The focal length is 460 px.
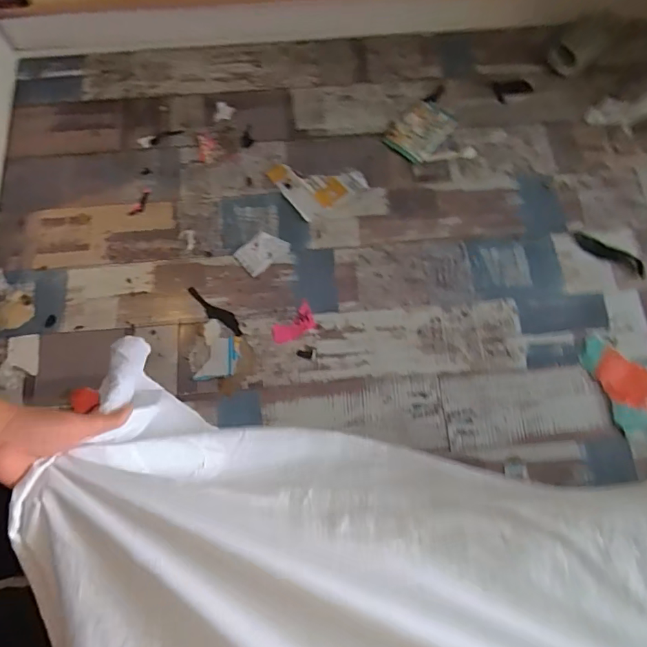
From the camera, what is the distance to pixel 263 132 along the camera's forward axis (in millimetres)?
1189

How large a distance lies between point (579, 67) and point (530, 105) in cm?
17.2

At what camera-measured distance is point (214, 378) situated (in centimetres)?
101.6

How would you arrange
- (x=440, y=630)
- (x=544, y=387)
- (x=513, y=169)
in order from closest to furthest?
(x=440, y=630) → (x=544, y=387) → (x=513, y=169)

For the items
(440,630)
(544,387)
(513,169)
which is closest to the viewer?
(440,630)

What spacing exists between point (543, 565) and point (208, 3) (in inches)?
56.30

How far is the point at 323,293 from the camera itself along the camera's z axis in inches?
42.27

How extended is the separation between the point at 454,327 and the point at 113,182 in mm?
920

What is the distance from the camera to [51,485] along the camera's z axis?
43.7 cm

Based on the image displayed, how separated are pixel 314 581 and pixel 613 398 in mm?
822

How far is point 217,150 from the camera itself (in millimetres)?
1171

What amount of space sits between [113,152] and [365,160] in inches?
25.10

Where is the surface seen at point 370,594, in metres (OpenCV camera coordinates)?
(0.045, 0.257, 0.438)

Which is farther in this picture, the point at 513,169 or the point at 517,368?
the point at 513,169

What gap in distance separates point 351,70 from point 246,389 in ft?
2.838

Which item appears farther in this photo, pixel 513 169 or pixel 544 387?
pixel 513 169

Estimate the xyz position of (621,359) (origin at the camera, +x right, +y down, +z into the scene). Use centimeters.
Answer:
(64.9, 7.9, 100.5)

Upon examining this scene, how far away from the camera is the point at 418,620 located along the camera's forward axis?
430 millimetres

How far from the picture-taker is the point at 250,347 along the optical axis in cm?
103.8

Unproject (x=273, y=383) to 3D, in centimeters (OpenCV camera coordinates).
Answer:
(-11.0, 13.1, 101.8)

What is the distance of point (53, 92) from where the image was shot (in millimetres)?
1182

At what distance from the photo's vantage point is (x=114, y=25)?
3.921 ft
